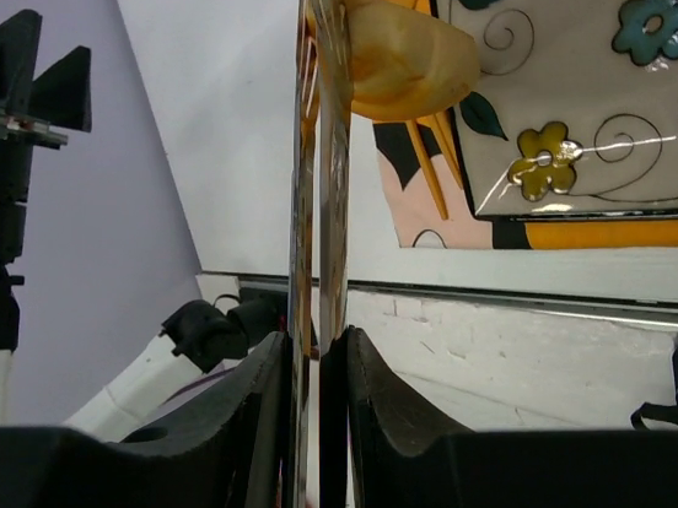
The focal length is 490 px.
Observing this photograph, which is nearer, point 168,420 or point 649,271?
point 168,420

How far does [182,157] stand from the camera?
806 mm

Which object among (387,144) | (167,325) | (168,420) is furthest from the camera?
(167,325)

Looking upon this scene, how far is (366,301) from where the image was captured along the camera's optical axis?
518 mm

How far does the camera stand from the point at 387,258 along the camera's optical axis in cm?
46.8

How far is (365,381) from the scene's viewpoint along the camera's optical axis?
3.79 inches

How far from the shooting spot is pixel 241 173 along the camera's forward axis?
0.655 meters

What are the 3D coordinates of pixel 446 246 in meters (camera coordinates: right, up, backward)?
(0.088, 0.006, -0.400)

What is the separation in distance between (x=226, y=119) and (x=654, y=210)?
1.704 ft

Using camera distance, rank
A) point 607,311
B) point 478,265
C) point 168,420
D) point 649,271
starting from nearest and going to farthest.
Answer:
point 168,420, point 649,271, point 607,311, point 478,265

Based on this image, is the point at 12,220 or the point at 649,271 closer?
the point at 649,271

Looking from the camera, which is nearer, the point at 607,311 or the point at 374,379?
the point at 374,379

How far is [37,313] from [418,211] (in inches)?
26.41

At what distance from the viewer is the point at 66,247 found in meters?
0.793

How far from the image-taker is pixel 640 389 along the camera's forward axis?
307 mm

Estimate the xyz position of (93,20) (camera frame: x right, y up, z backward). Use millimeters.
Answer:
(-412, 393, -819)

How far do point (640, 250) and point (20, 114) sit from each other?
1.489 feet

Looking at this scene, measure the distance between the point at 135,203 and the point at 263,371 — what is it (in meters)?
0.837

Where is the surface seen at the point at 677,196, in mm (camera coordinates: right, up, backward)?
(172, 29, -247)

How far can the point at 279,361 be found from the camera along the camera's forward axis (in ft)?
0.366

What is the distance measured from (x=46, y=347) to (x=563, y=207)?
79.9 cm

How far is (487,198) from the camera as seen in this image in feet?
1.100

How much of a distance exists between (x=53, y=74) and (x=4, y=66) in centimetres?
8.1
